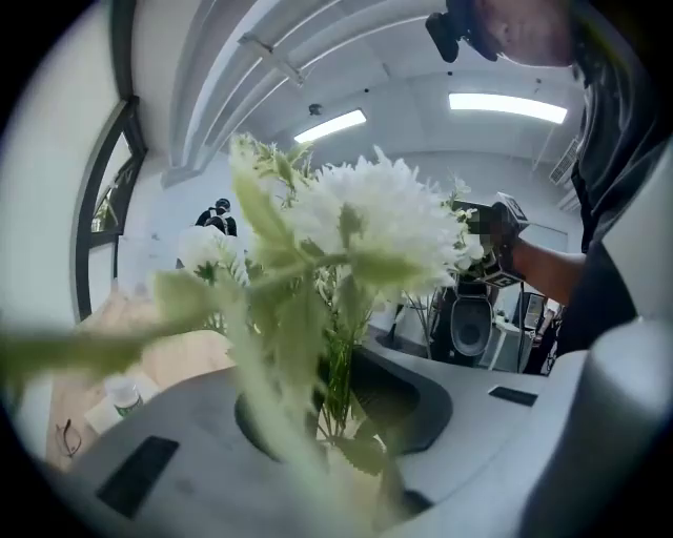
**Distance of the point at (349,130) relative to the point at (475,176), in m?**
~2.28 meters

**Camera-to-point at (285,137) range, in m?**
~2.40 meters

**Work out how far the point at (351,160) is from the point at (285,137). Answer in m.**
~1.45 meters

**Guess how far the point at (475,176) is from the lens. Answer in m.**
~1.96 meters

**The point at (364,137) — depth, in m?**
~2.31 meters

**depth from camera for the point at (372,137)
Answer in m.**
~2.26 meters

